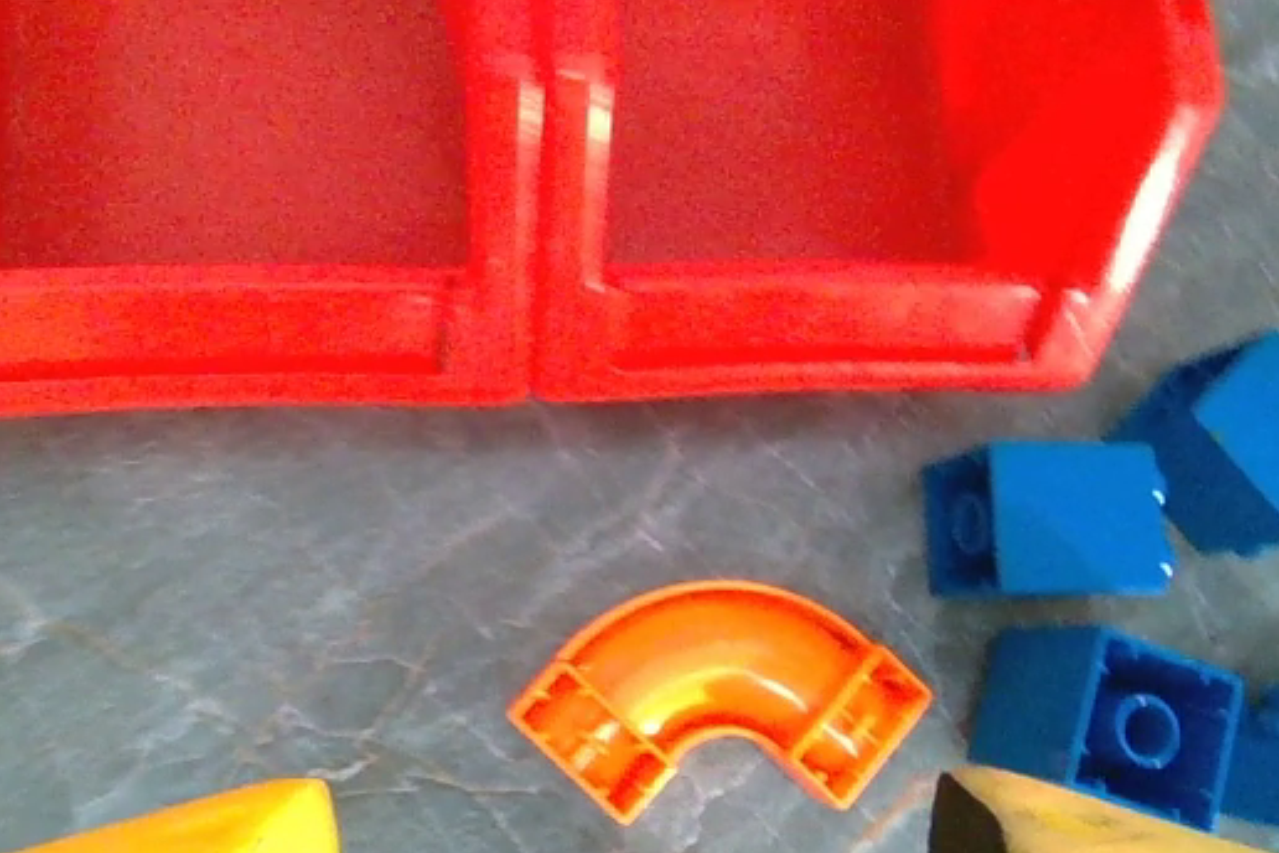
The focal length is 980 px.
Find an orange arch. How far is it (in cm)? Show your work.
Position in the image: (722, 693)
Edges: (620, 823), (817, 603)
Size in the image = √((817 - 620)² + (823 - 603)²) = 295 px
Actual size ≈ 6.2 cm
Depth = focal length × actual size / size in the image = 980 × 6.2 / 295 = 20.6 cm
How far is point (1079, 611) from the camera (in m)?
0.234
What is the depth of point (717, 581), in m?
0.221
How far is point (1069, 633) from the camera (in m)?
0.198
